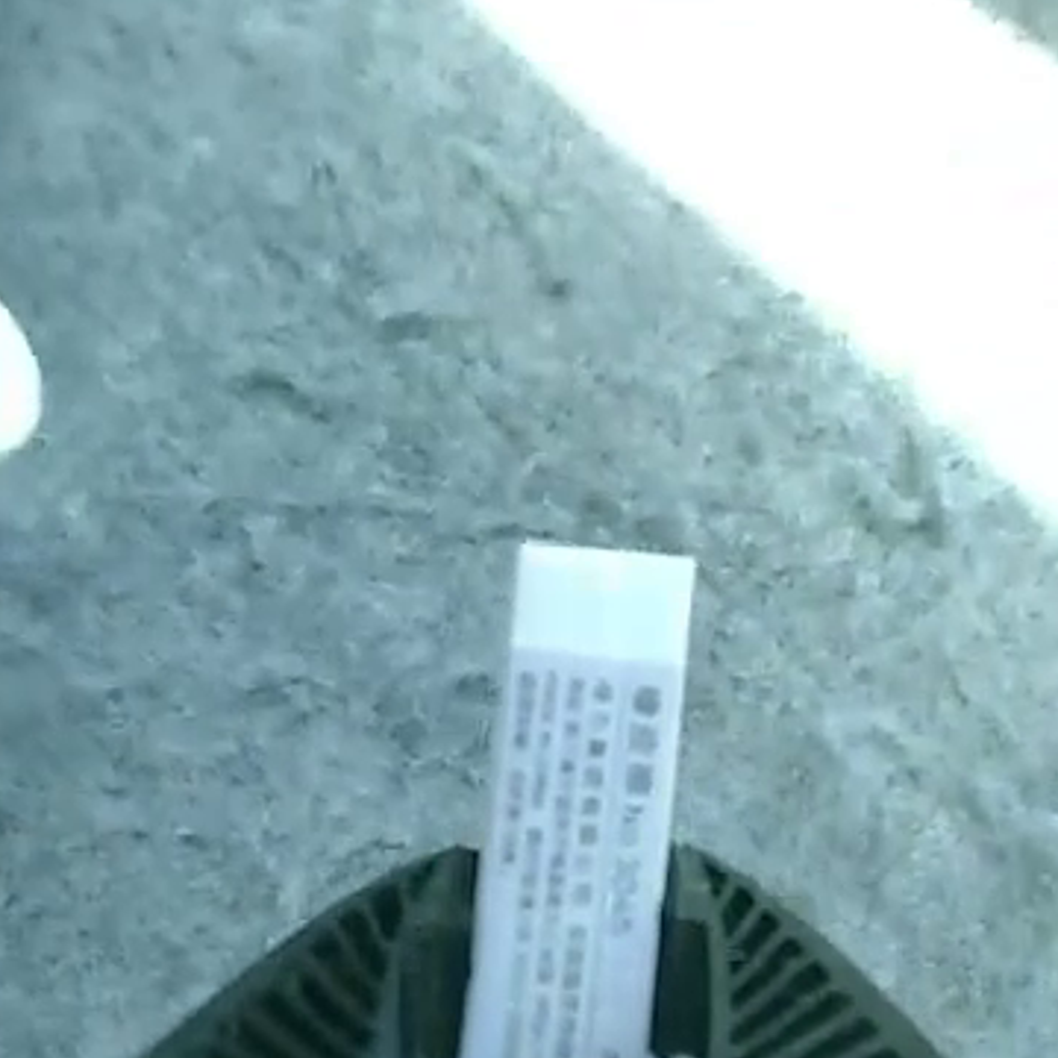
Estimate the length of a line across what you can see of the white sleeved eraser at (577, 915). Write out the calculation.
Actual size ≈ 1.7 cm
Edges: (476, 905), (660, 924)
Size in the image = √((660 - 476)² + (924 - 905)²) = 185 px
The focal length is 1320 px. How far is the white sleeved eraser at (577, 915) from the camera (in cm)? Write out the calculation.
Depth = focal length × actual size / size in the image = 1320 × 1.7 / 185 = 12.1 cm
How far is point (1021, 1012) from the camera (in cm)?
19.1
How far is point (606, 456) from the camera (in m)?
0.196
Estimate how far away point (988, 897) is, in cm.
19.3
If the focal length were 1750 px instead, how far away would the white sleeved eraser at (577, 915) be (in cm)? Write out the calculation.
Depth = focal length × actual size / size in the image = 1750 × 1.7 / 185 = 16.1 cm
